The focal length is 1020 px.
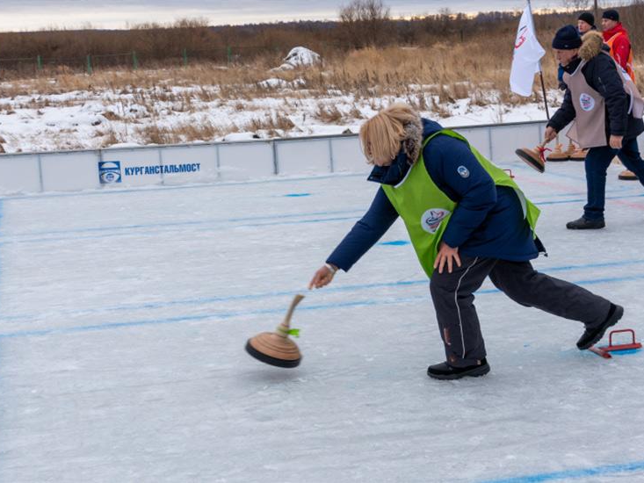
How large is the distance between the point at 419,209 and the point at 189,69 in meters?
29.5

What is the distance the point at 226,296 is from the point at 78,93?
2087cm

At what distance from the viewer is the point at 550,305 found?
4.26 meters

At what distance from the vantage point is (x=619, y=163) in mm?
10943

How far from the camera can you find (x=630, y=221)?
7858mm

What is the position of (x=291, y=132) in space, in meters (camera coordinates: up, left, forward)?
(1.86, 0.52, 17.34)

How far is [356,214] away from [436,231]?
191 inches

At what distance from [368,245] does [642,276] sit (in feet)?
8.08

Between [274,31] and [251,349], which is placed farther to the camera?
[274,31]

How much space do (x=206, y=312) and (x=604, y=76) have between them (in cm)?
331

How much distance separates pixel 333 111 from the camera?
759 inches

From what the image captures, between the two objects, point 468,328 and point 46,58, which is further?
point 46,58

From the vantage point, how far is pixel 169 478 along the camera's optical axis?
337 centimetres

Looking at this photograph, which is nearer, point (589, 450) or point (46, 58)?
point (589, 450)

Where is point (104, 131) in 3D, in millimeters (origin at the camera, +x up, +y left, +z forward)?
(2059, 4053, 19027)

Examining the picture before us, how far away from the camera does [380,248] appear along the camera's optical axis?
7.37 metres

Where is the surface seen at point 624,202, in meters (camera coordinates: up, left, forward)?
(0.33, -2.59, 8.76)

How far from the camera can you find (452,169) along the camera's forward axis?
3.87 metres

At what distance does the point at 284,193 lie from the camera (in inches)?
404

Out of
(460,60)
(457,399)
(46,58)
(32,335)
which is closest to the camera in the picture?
(457,399)

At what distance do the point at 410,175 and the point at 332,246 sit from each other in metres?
3.62

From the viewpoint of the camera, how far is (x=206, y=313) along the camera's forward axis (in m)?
5.64

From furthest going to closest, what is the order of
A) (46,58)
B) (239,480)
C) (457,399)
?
(46,58) → (457,399) → (239,480)
